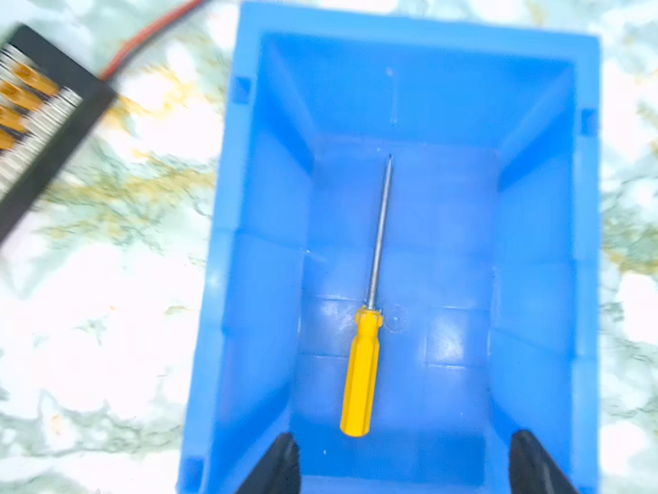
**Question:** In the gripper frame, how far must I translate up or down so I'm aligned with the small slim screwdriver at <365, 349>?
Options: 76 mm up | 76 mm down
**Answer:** 76 mm down

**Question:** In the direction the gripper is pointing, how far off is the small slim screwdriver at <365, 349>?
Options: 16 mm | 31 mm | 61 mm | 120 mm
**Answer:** 120 mm

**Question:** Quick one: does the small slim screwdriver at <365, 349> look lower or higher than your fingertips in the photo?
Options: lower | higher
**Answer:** higher

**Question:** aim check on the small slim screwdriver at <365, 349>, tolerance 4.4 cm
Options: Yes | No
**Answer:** No

